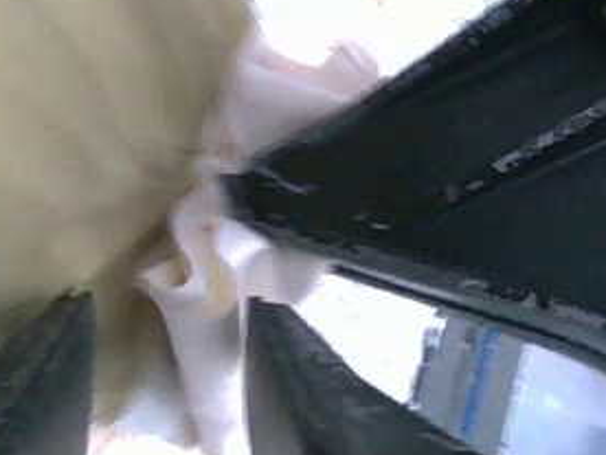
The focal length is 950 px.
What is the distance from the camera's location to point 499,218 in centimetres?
16.1

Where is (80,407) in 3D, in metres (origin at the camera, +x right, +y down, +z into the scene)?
(-0.035, 0.028, 0.145)

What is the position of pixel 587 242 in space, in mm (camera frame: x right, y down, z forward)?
(44, 2, 156)

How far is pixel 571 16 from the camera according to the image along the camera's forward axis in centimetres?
16.0

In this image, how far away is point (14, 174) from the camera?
0.138 m

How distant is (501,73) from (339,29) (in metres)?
0.083

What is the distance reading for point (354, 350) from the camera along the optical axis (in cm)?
27.4

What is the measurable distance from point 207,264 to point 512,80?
61mm

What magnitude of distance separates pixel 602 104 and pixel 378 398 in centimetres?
7.3

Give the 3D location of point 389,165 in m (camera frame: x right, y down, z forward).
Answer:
(0.014, -0.011, 0.166)

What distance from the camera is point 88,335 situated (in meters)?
0.148

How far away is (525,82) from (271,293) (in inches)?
2.36

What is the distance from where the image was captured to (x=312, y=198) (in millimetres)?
170

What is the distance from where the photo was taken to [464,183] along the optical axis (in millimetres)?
161

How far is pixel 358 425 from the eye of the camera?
9.3 cm

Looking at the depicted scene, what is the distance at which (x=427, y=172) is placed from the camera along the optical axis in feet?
0.539

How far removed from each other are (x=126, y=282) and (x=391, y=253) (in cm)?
4.7
